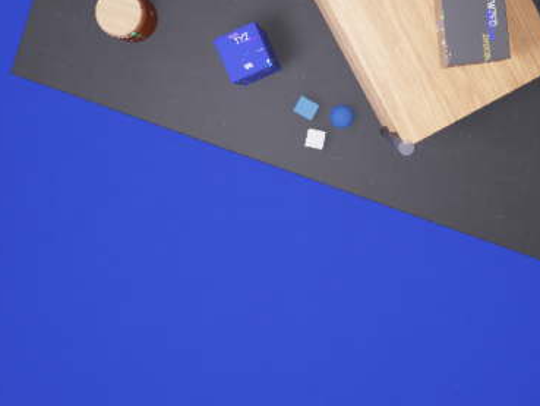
<question>dist the jar at x=126, y=15 to the spot at x=272, y=200 (cm)? Reply in plain English.</question>
<answer>I'd say 101 centimetres.</answer>
<question>Work out which of the jar at x=126, y=15 and the spot at x=37, y=367 is closer to the camera. Reply in plain English.</question>
<answer>Closer: the jar at x=126, y=15</answer>
<question>Estimate the distance between the camera and the box at x=248, y=54. [cm] Reply in plain English.</question>
<answer>Depth: 132 centimetres.</answer>
<question>From the camera, how far is the spot at x=76, y=323 (cm)? Reply in plain English.</question>
<answer>It's about 242 centimetres away.</answer>
<question>Could you tell me how far apart the spot at x=15, y=13 and the box at x=248, y=54 really are (cm)? Reply in plain English.</question>
<answer>Just about 123 centimetres.</answer>
<question>I need to know which is nearer the camera, the spot at x=160, y=208 or the spot at x=272, y=49. Reply in plain English.</question>
<answer>The spot at x=272, y=49 is closest.</answer>
<question>How far away does the spot at x=98, y=128 sit from the point where this was shot (cm)? Reply in plain English.</question>
<answer>Its depth is about 235 centimetres.</answer>
<question>From the camera, how far is the spot at x=15, y=13 (cm)? Reply in plain English.</question>
<answer>The spot at x=15, y=13 sits about 234 centimetres away.</answer>
